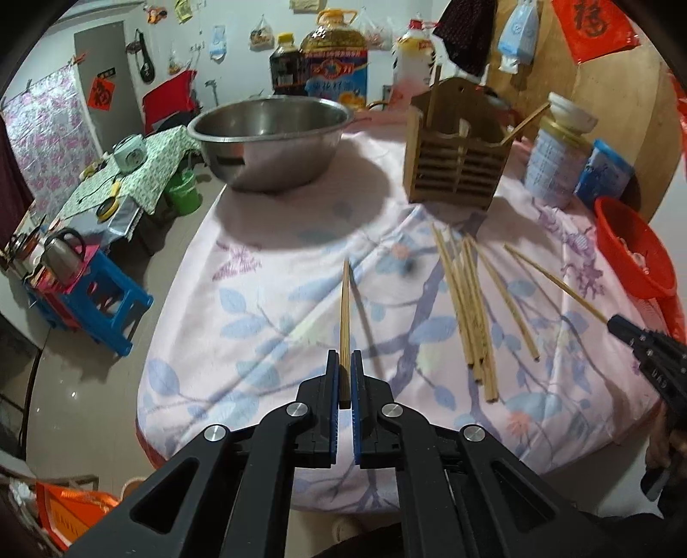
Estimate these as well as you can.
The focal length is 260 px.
[INFO] closer to viewer the surface at (319, 327) vs the surface at (419, 240): the surface at (319, 327)
[INFO] range to the surface at (267, 167): 32.2 centimetres
[INFO] distance camera to the surface at (329, 338): 24.4 centimetres
